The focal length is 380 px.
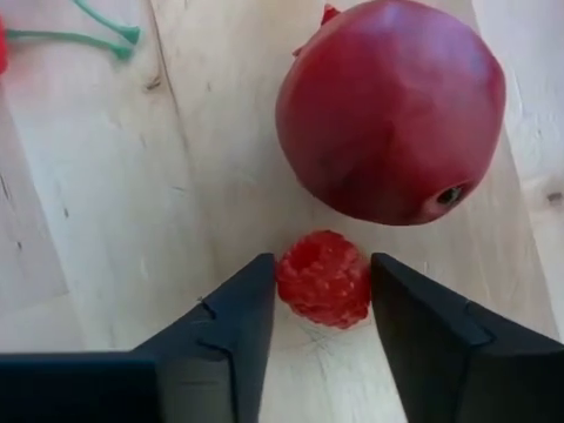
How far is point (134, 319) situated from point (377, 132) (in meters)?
0.09

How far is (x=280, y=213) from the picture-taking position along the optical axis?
108mm

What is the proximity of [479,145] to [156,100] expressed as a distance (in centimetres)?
8.2

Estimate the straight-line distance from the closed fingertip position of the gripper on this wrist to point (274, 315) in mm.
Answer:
20

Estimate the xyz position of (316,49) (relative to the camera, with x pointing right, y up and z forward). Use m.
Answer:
(0.007, 0.031, 0.073)

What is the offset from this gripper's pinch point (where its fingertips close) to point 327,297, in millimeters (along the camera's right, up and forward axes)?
(-3, -3, -14)

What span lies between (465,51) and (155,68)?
0.256 feet

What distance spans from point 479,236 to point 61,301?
12.1cm

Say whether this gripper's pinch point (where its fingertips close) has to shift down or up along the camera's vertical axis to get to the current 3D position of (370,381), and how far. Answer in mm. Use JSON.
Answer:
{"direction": "down", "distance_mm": 32}

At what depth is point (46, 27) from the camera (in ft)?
0.34

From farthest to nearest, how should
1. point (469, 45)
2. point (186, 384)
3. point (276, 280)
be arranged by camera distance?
point (276, 280) > point (469, 45) > point (186, 384)

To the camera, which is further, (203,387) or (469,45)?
(469,45)

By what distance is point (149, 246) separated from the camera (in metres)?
0.11

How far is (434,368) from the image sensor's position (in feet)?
0.23

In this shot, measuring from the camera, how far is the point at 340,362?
0.366 feet

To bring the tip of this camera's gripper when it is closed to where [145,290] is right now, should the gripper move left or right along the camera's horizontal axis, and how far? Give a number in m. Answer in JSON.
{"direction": "left", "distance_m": 0.052}

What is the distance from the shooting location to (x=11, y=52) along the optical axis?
104 millimetres

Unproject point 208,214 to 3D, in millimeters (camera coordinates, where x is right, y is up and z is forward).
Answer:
(-20, -1, 108)

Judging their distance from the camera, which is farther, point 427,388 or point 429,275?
point 429,275

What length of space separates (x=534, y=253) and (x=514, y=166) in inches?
1.04

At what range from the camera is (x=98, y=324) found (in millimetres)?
110

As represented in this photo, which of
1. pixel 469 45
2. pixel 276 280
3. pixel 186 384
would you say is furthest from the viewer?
pixel 276 280

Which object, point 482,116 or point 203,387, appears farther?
point 482,116

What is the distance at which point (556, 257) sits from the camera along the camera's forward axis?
0.11 meters

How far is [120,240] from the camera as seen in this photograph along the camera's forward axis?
10.8cm

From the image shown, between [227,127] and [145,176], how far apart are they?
1.05 inches

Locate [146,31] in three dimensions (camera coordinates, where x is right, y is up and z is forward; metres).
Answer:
(-0.037, 0.049, 0.104)
